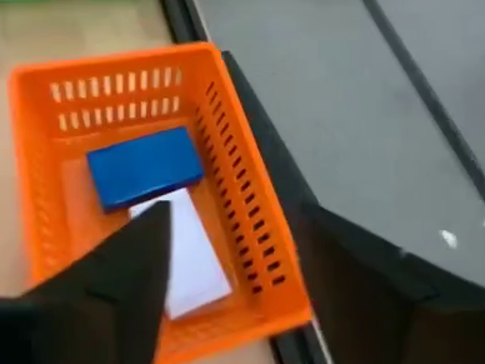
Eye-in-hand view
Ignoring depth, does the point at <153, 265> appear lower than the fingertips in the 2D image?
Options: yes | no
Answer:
yes
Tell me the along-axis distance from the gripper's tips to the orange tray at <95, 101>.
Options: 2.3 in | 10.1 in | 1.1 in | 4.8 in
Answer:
4.8 in
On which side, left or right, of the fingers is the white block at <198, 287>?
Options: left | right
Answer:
left
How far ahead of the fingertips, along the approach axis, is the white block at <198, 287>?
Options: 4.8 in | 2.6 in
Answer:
2.6 in
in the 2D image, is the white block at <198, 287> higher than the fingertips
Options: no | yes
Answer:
no
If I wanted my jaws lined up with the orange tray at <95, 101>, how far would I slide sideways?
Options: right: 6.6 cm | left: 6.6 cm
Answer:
left: 6.6 cm
